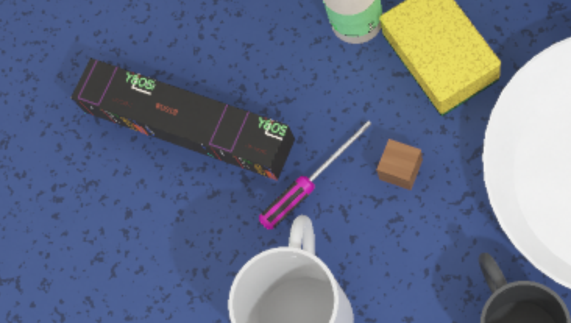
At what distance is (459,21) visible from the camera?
91.5 centimetres

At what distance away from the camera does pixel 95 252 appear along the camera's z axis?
3.119ft

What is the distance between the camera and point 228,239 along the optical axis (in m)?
0.933

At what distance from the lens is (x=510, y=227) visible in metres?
0.856

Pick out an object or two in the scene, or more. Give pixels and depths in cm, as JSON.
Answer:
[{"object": "screwdriver", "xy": [300, 189], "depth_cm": 91.7}]

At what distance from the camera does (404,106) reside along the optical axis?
94.2cm

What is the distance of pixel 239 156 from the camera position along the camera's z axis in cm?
91.2
